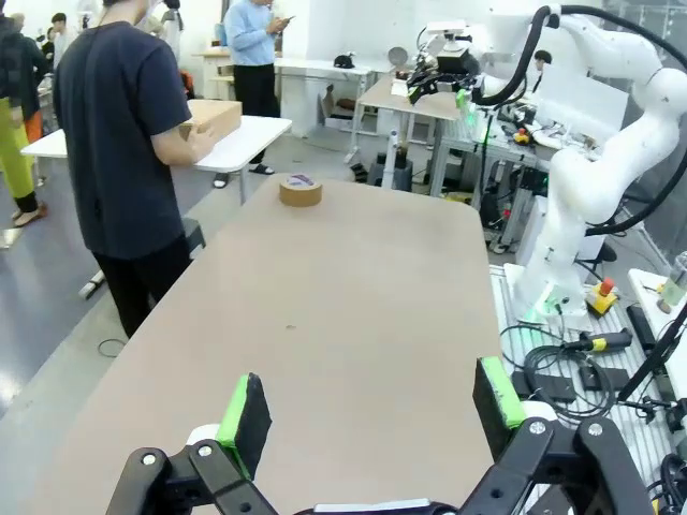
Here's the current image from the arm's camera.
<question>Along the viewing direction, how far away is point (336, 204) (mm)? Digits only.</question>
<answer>971</answer>
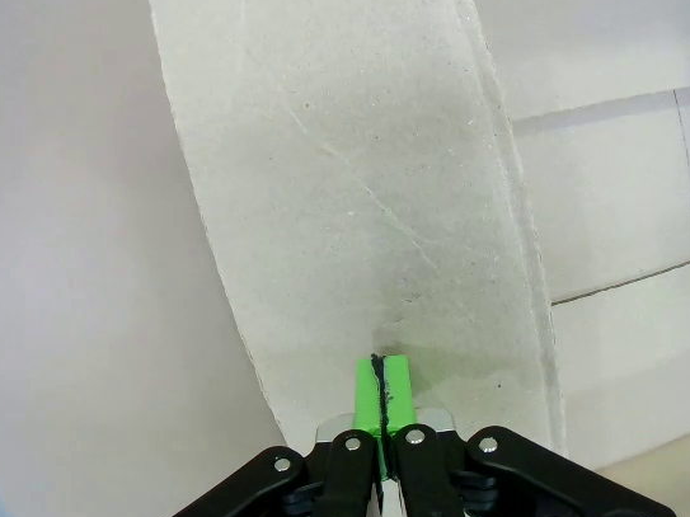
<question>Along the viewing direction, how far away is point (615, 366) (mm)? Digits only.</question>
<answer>225</answer>
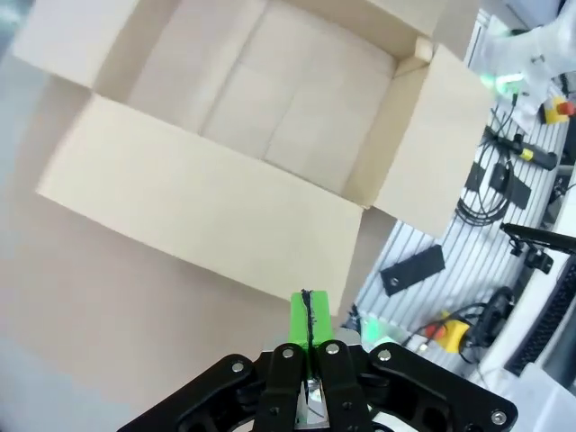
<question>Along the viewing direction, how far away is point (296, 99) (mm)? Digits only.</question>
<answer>438</answer>
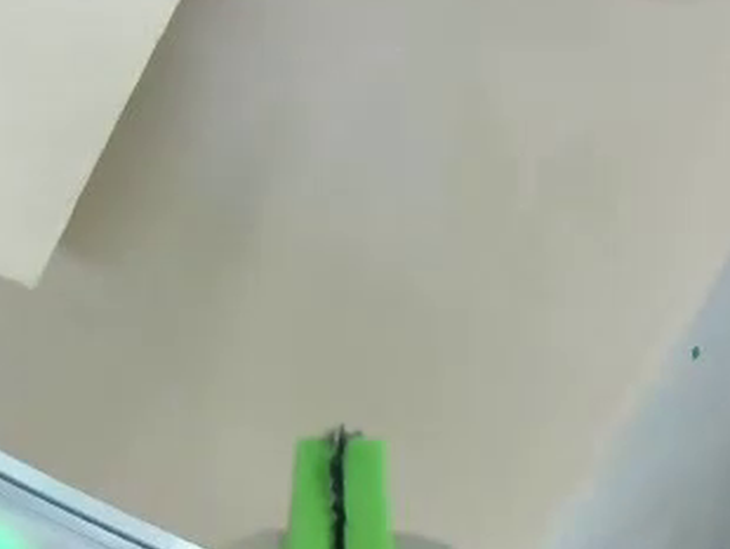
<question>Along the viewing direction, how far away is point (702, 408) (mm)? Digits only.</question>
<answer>1606</answer>
